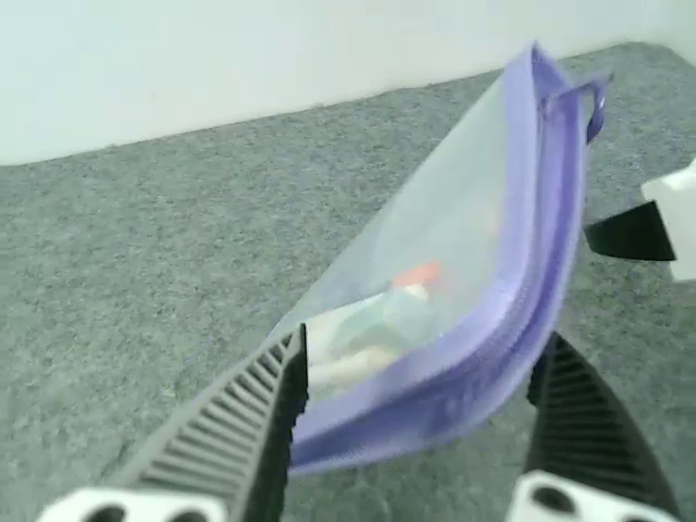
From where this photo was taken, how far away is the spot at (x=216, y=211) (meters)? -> Estimated at 0.40 meters.
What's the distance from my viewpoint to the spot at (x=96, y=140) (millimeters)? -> The spot at (x=96, y=140) sits about 454 millimeters away.
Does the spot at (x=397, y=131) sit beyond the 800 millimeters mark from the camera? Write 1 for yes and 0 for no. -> 0
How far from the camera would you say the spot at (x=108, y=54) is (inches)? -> Roughly 16 inches from the viewpoint.
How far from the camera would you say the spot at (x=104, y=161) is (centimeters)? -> The spot at (x=104, y=161) sits about 45 centimeters away.
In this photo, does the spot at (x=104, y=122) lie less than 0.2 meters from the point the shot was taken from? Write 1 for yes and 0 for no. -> 0
